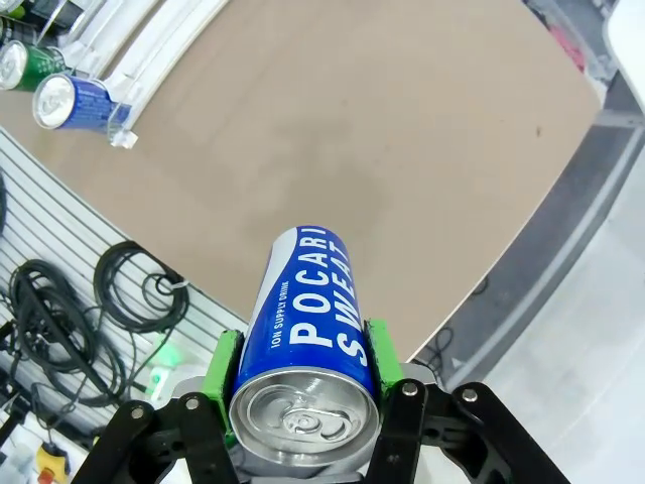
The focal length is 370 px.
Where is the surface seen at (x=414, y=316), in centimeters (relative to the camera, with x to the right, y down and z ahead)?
(12.7, 9.1, 49.1)

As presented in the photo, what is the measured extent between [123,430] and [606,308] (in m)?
1.618

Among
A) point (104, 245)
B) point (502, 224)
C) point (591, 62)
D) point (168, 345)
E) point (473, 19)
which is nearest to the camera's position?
point (473, 19)

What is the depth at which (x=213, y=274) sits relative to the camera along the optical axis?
0.450 m

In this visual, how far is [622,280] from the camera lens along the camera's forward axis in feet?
3.743

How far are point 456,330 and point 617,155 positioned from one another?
4.024 feet

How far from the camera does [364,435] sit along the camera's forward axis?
112 mm

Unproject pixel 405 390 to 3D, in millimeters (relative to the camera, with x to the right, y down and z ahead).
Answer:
(24, 40, 98)

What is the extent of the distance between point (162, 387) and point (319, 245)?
54.1 centimetres

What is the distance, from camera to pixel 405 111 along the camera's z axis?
41.4 centimetres

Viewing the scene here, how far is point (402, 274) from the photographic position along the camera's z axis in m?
0.472

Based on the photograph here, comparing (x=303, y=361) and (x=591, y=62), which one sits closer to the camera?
(x=303, y=361)

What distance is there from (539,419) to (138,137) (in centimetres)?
152.2

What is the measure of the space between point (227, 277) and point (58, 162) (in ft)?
0.925

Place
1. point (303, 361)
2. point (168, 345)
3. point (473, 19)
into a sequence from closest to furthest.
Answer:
point (303, 361) < point (473, 19) < point (168, 345)

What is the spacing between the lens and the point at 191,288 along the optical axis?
1.957 feet

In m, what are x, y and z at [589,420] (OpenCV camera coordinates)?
(0.943, 0.604, 0.950)

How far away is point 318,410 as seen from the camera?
10.8cm

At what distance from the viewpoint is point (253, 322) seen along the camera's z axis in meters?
0.137

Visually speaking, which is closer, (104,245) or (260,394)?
(260,394)

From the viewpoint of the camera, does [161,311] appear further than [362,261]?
Yes

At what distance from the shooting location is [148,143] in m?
0.397

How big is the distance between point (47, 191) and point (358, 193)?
1.802 ft
